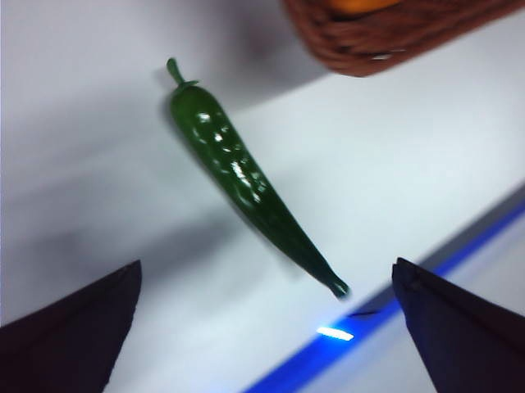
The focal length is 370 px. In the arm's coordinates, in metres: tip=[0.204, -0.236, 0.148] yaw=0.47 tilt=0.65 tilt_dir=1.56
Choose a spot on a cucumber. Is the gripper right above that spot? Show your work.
Cucumber: pixel (247, 181)
Going straight down, the gripper lands at: (208, 274)
Error right in the picture ~ 0.016 m
Error up in the picture ~ 0.057 m
Picture right, in the arm's axes = (cos(yaw), sin(yaw)) = (cos(0.47), sin(0.47)) = (0.892, 0.453)
Picture up, in the arm's axes = (-sin(yaw), cos(yaw)) = (-0.453, 0.892)
Move = error right * picture right + error up * picture up = 0.016 * (0.892, 0.453) + 0.057 * (-0.453, 0.892) = (-0.012, 0.058) m
Goal = tip + move = (0.204, -0.236) + (-0.012, 0.058) = (0.192, -0.178) m
Distance to move = sqrt((-0.012)**2 + 0.058**2) = 0.059 m
Lined up (within 0.02 m)? 0.059 >= 0.02, so no
